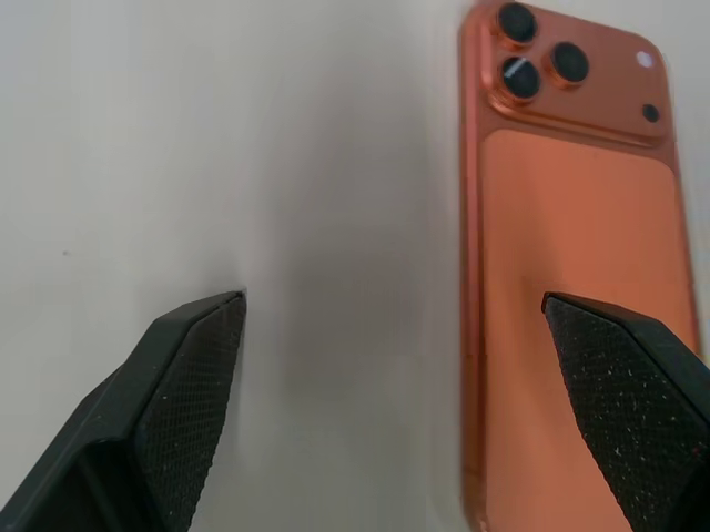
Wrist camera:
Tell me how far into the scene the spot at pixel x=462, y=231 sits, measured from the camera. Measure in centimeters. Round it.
12 cm.
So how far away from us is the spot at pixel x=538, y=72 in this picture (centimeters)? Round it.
12 cm.
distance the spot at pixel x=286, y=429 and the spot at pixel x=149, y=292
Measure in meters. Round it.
0.04 m.
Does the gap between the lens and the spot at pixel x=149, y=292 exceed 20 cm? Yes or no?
No.
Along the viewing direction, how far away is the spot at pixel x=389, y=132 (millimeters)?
118 mm.
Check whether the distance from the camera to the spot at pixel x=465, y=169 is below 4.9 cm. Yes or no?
No.
